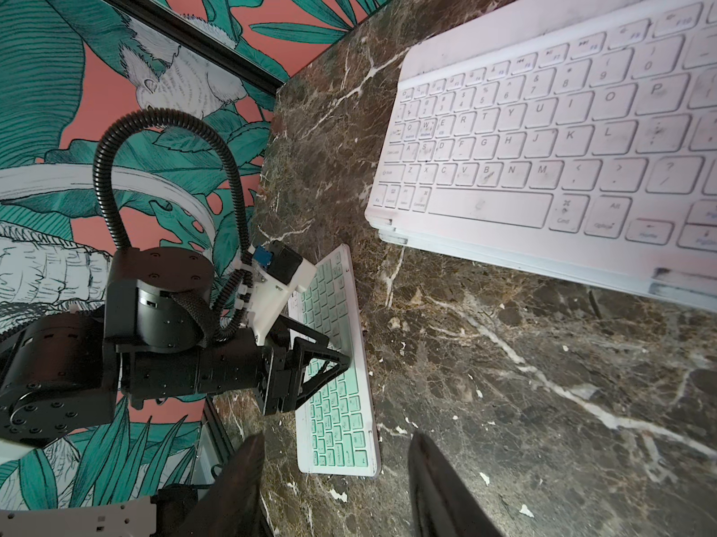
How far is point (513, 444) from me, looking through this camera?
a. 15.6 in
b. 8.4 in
b
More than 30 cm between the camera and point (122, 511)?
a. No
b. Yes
b
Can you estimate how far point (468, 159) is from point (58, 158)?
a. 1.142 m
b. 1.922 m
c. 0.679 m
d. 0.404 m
c
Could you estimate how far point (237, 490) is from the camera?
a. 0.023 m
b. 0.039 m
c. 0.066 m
c
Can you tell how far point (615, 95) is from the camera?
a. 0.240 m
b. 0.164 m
b
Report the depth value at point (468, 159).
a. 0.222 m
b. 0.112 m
a
